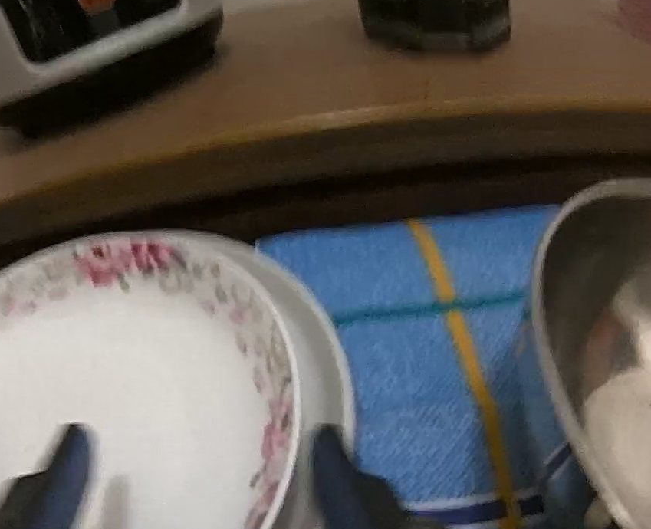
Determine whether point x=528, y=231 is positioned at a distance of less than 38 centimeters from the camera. Yes.
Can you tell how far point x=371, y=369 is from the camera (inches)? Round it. Approximately 6 inches.
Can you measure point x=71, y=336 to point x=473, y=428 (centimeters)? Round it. Approximately 16 centimeters.
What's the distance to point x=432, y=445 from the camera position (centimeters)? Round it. Approximately 13 centimeters.
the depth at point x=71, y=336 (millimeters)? Approximately 170 millimeters.
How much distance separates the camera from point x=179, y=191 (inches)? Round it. Approximately 9 inches.
